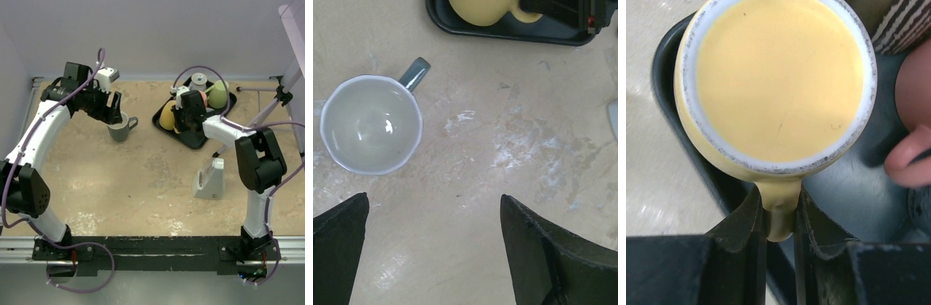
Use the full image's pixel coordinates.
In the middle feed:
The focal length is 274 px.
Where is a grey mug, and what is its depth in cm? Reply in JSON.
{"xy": [372, 124], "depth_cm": 27.1}
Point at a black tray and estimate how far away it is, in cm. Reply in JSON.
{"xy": [556, 32], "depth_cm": 37.6}
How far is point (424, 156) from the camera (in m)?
0.350
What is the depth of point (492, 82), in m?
0.364
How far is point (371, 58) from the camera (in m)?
0.327
